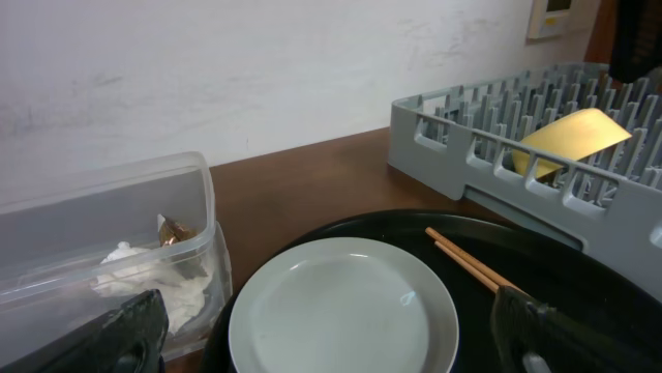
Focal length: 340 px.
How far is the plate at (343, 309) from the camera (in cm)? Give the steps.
Physical size ≈ 18.7 cm
Edges: (235, 305), (453, 305)
Apparent size = 453 − 235 = 218 px
Depth = focal length × physical size / apparent size = 340 × 18.7 / 218 = 29.2 cm
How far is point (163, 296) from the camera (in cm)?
25.4
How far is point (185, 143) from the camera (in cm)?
57.3
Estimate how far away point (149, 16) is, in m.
0.48
